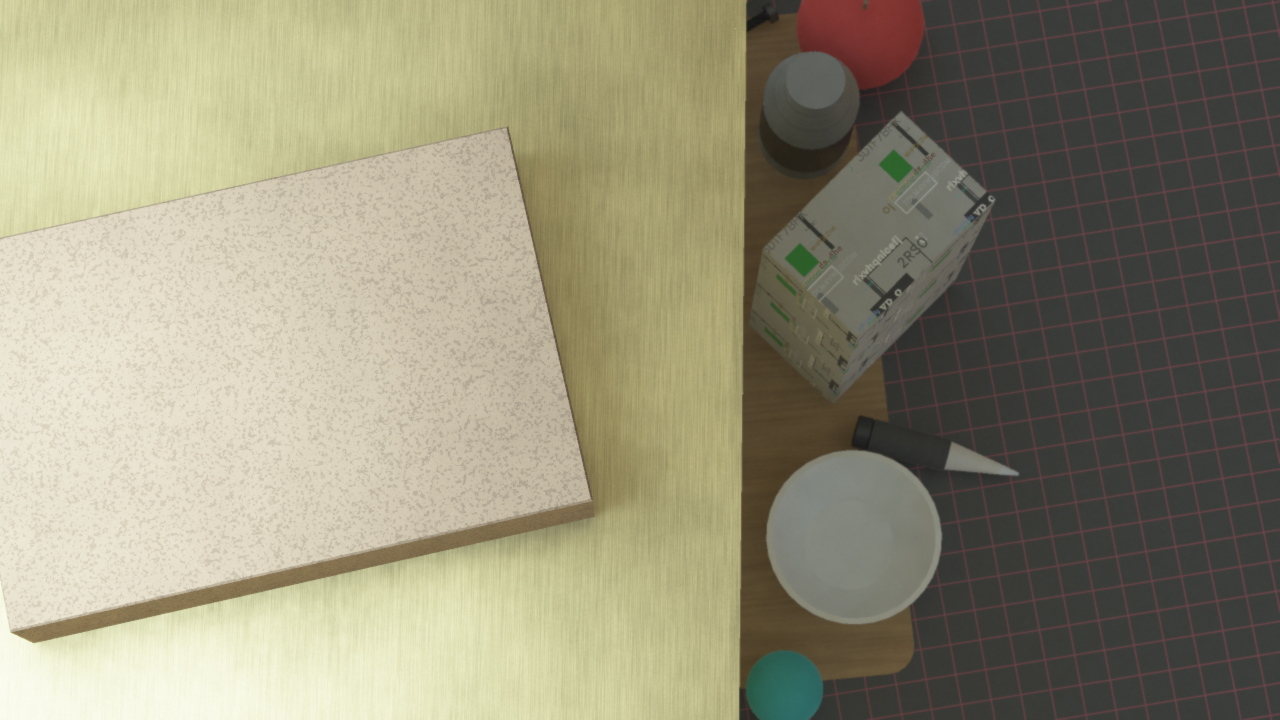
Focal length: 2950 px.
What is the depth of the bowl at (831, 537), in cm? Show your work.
Actual size ≈ 8.9 cm
Opposite edges: (767, 537), (940, 537)
Size in the image = 940 − 767 = 173 px
Distance = focal length × actual size / size in the image = 2950 × 8.9 / 173 = 151.8 cm
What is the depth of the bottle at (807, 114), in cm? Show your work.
Actual size ≈ 4.8 cm
Opposite edges: (762, 103), (853, 126)
Size in the image = √((853 − 762)² + (126 − 103)²) = 94 px
Distance = focal length × actual size / size in the image = 2950 × 4.8 / 94 = 150.6 cm
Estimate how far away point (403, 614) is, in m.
1.107
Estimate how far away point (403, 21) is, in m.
1.151
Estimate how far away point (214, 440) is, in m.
1.075
